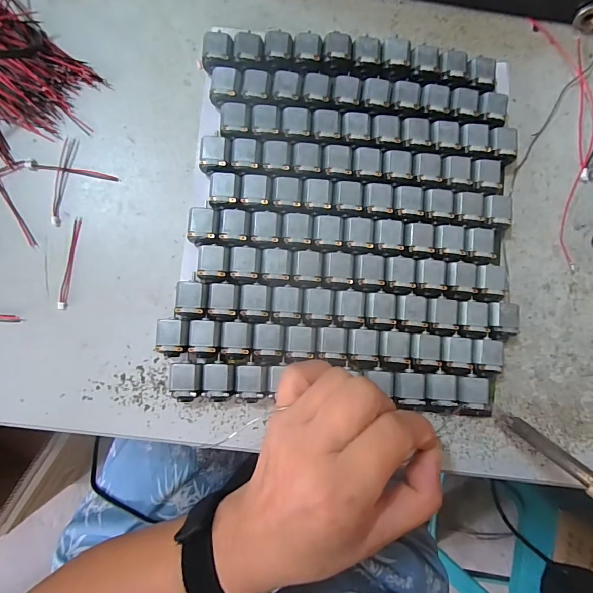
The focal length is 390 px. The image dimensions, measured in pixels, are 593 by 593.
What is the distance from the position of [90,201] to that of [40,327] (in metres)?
0.087

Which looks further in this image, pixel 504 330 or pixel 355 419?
pixel 504 330

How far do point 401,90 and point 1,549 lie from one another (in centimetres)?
134.1

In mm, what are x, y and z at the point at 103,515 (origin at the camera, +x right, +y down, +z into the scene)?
(-183, 208, 374)

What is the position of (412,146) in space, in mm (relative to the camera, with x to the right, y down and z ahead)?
(76, -98, 256)

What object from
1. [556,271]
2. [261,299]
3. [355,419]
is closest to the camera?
[355,419]

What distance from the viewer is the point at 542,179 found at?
0.273 m

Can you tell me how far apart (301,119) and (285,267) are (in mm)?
97

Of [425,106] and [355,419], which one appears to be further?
[425,106]

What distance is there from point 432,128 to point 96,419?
286 mm

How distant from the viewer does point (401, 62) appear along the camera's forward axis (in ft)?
0.846

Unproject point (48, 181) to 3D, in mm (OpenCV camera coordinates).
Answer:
(-161, -75, 256)

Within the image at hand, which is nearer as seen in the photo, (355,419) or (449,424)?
(355,419)

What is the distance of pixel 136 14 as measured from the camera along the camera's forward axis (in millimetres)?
269

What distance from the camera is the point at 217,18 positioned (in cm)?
27.2

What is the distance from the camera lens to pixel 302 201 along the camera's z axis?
9.78 inches

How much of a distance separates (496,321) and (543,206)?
9.3 cm

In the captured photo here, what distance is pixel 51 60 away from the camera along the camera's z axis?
25.6cm

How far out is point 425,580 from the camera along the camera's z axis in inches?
15.13

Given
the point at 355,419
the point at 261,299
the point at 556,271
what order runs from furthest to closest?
the point at 556,271, the point at 261,299, the point at 355,419

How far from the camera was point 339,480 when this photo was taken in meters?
0.169

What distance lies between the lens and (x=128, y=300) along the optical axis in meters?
0.253

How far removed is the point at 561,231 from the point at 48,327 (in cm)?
34.6
